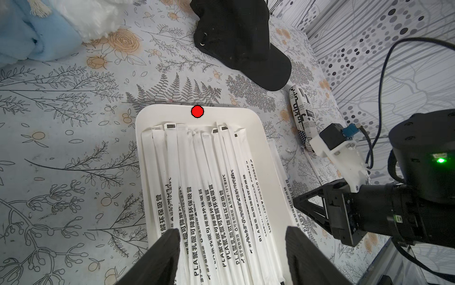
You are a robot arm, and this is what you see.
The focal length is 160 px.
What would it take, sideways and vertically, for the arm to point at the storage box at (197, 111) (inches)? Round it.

Translate 2 in to the left and 1 in up.

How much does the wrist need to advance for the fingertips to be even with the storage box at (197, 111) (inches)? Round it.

I'd say 6 in.

